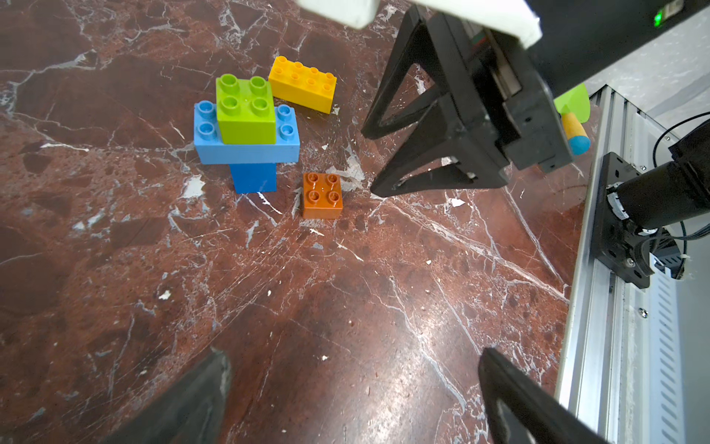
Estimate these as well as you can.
fingertip distance (the long light-blue brick at [246, 151]): 13.6 centimetres
gap fingertips the dark-blue brick at [253, 177]: 15.0 centimetres
the green brick at [246, 110] left/right of gripper: left
in-hand camera vertical offset from the gripper's centerline to the green brick at [246, 110]: up by 7.6 centimetres
the green brick at [246, 110] distance to camera: 14.6 centimetres
